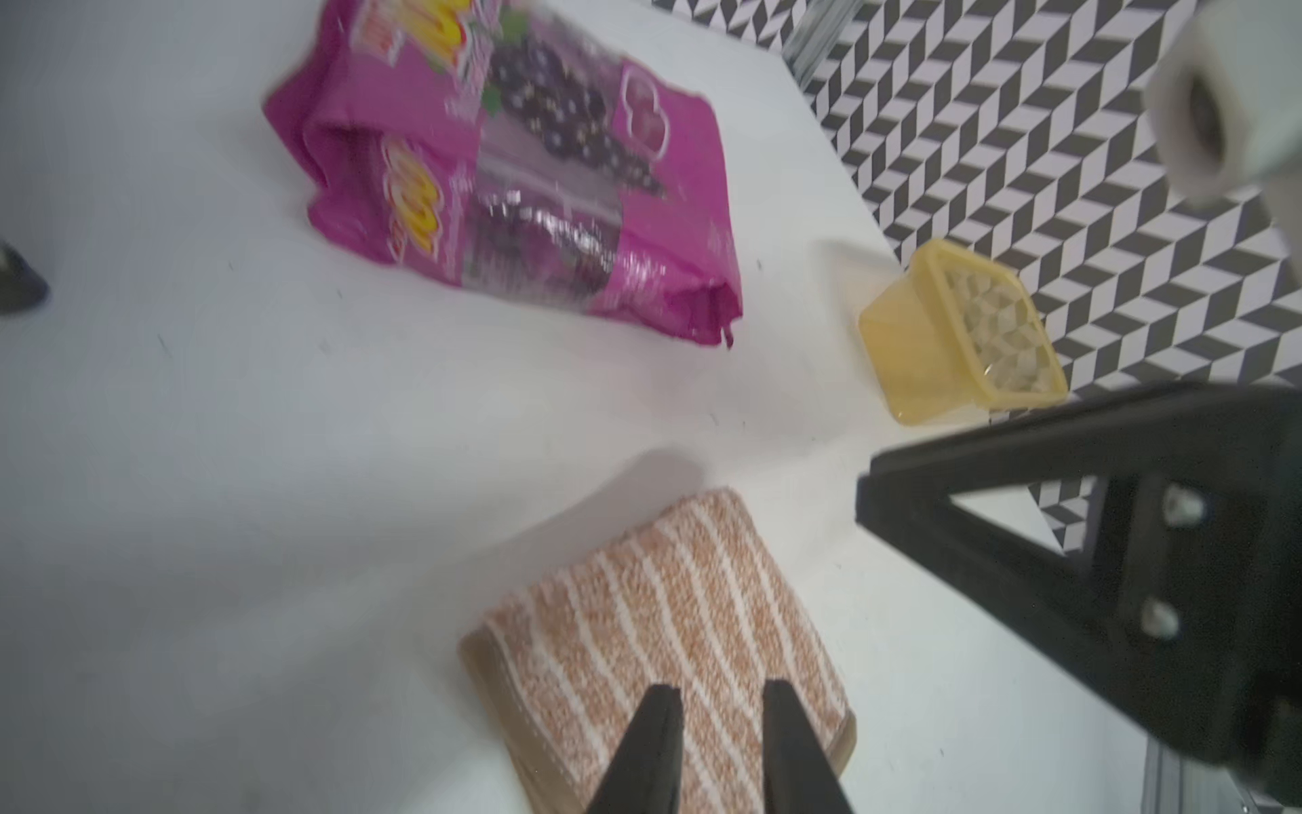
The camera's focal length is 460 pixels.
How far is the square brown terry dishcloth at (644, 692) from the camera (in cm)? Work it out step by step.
Physical size ≈ 13.5 cm
Edge pixels: (511, 757), (806, 615)
Apparent size = √((806 − 511)² + (757 − 615)²) = 327 px
Distance = focal length × physical size ÷ apparent size = 460 × 13.5 ÷ 327 = 19.0 cm
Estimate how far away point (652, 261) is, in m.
0.196
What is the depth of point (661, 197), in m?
0.216
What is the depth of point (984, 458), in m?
0.110
